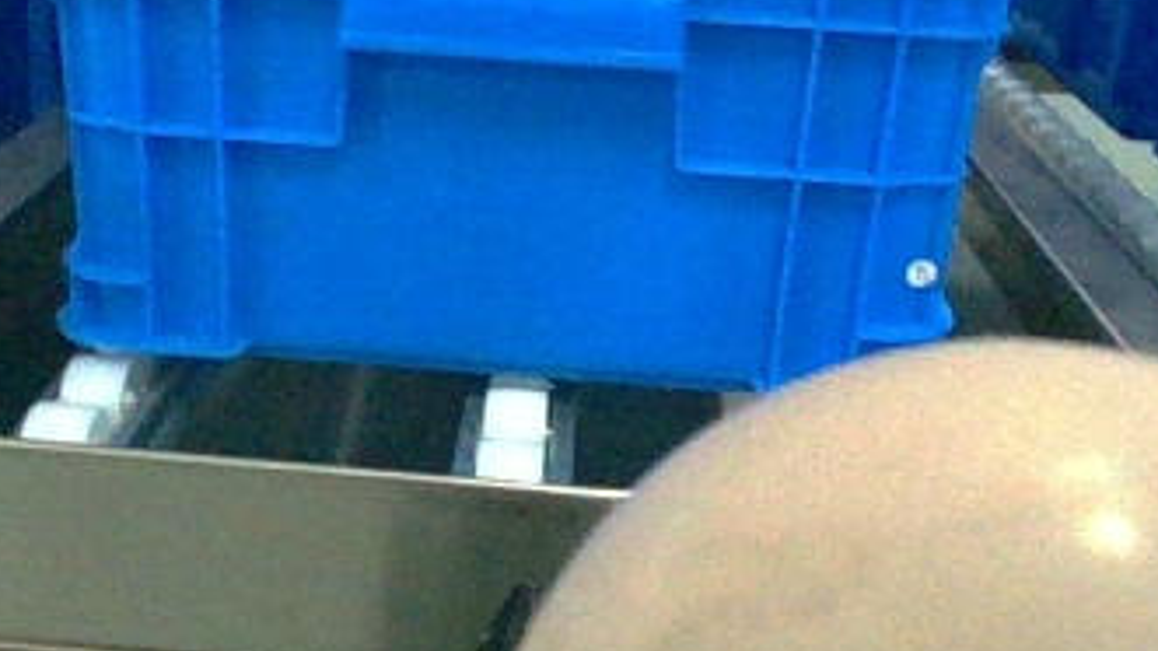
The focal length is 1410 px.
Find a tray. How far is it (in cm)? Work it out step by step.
Location: (495, 75)
Opposite edges: (65, 54), (973, 104)
Size in the image = √((973 - 65)² + (104 - 54)²) = 909 px
True size ≈ 28.9 cm
Depth = focal length × true size / size in the image = 1410 × 28.9 / 909 = 44.8 cm
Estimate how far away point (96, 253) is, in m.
0.476
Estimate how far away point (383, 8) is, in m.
0.418
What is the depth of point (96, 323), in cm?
48.5
